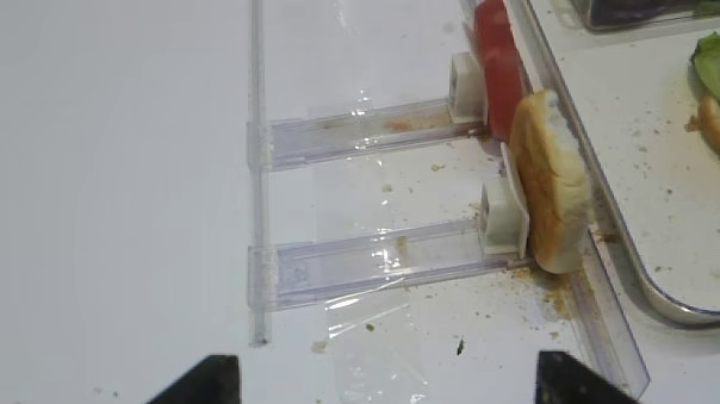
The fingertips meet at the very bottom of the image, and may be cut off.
1. how far forward along the gripper's pointing direction is the lettuce at 717,54 relative to the finger tips
Roughly is fine. Reply in plain English.
The approach depth from the fingertips to the lettuce at 717,54 is about 275 mm.
2. Along the gripper frame's vertical axis, how far is the red round slice at 496,48 from where the gripper points? Roughly is fine. Reply in plain English.
The gripper's vertical error to the red round slice at 496,48, expressed in its own frame, is 60 mm up.
3. Does the red round slice at 496,48 lie on the left-hand or right-hand side of the gripper? Reply in plain English.
In the photo, the red round slice at 496,48 is found to the right of the gripper.
4. Say whether I should move up or down, in my camera's view, to point at the lettuce at 717,54. Reply in plain English.
Pointing the TCP at the lettuce at 717,54 means moving it in the image up.
5. Need to know: does aligning with the lettuce at 717,54 require a leftward move of the jaws? Return a boolean.
False
6. After a 100 mm push forward along its pointing axis, is the end effector still shy of the red round slice at 496,48? Return a boolean.
True
